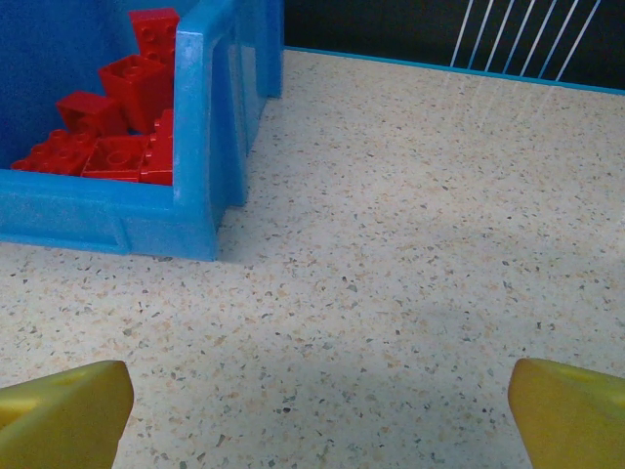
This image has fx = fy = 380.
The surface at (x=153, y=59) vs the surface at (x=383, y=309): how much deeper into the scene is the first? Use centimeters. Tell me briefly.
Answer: Around 7.6 centimeters, I think.
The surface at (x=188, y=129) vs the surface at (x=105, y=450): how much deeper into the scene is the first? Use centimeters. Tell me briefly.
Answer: Around 6.1 centimeters, I think.
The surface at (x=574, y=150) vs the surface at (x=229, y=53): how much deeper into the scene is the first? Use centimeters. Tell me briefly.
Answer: Around 12.9 centimeters, I think.
